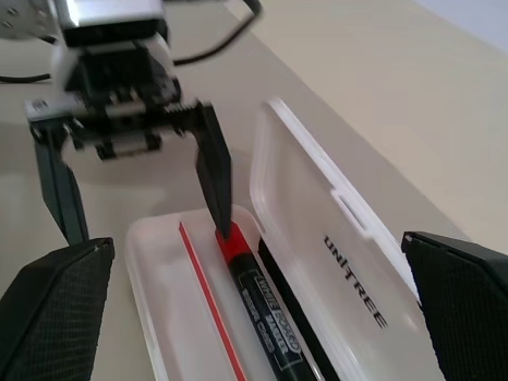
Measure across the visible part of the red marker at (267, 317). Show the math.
Actual span ≈ 1.8 cm
Edge pixels: (253, 324), (282, 310)
Apparent span = √((282 - 253)² + (324 - 310)²) = 32 px
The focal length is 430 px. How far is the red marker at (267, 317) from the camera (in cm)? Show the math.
Distance = focal length · actual span / apparent span = 430 · 1.8 / 32 = 24.2 cm
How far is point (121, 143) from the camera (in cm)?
23.1
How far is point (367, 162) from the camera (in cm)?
40.6
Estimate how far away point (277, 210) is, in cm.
29.5
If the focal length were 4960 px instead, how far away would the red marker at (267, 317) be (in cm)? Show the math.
Distance = focal length · actual span / apparent span = 4960 · 1.8 / 32 = 279.0 cm
